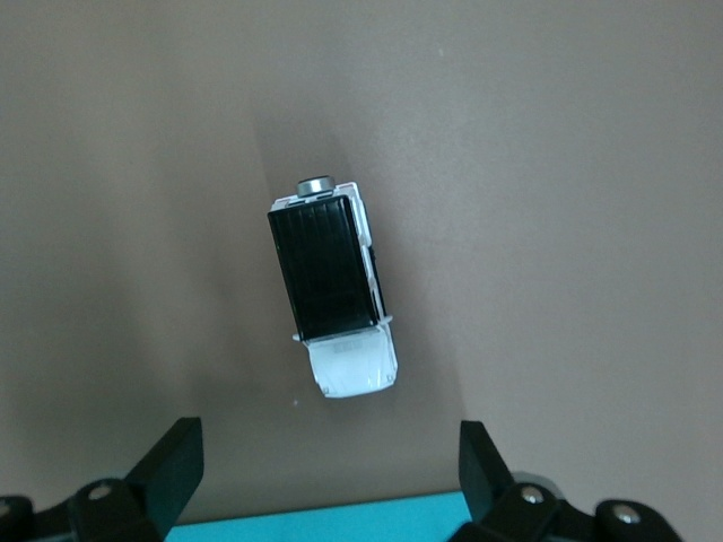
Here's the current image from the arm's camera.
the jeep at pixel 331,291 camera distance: 9.1 inches
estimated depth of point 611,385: 11.3 inches
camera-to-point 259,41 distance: 10.1 inches
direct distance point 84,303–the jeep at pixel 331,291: 6.9 inches
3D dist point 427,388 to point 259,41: 9.4 inches
